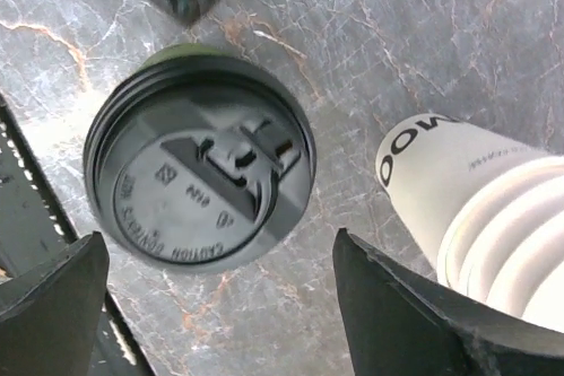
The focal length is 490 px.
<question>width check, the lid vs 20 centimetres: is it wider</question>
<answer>No.</answer>
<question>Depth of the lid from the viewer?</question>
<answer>The z-distance from the camera to the lid is 17.6 centimetres.</answer>
